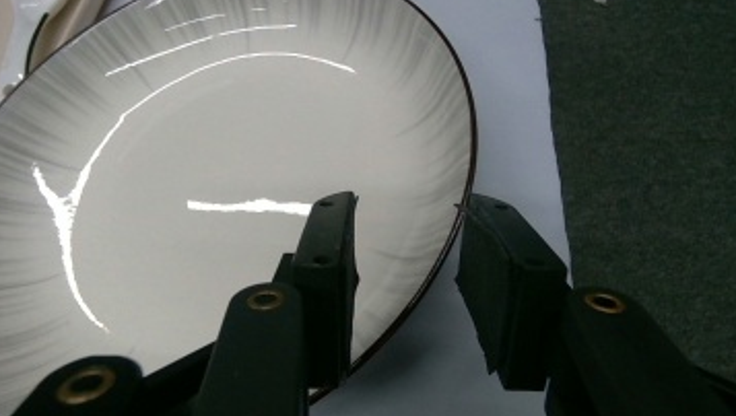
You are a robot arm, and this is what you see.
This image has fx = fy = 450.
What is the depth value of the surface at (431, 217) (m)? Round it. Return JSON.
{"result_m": 0.14}

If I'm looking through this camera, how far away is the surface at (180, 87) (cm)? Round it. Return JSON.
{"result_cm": 20}

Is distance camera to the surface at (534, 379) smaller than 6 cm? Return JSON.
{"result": false}

